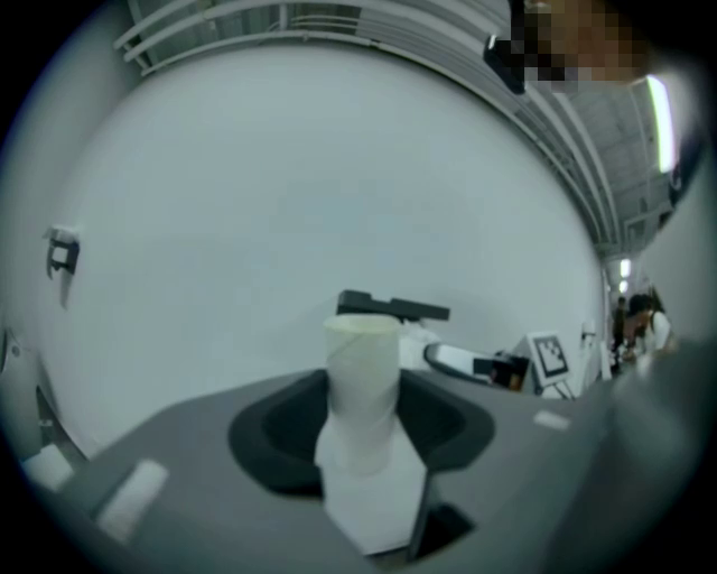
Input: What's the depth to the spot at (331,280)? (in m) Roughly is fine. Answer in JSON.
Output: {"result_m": 0.30}
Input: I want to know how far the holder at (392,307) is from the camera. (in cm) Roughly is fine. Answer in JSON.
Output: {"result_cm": 22}
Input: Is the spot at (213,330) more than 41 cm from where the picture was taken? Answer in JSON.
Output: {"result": false}
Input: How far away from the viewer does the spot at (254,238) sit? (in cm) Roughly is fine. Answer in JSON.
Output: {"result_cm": 27}
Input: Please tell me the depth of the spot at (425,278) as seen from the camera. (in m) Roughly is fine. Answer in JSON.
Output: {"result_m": 0.34}
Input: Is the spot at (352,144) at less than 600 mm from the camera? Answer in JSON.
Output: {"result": true}
